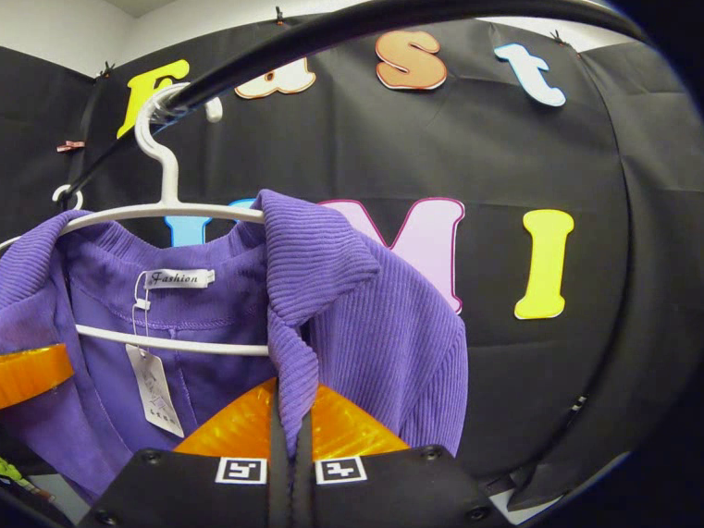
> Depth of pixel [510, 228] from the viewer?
Approximately 0.584 metres
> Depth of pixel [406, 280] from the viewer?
Approximately 0.165 metres
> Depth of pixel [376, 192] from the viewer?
Approximately 0.602 metres
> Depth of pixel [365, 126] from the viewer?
Approximately 0.601 metres
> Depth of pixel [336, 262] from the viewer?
Approximately 0.142 metres
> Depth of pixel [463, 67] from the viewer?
Approximately 0.582 metres
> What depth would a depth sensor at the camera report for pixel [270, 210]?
Approximately 0.147 metres
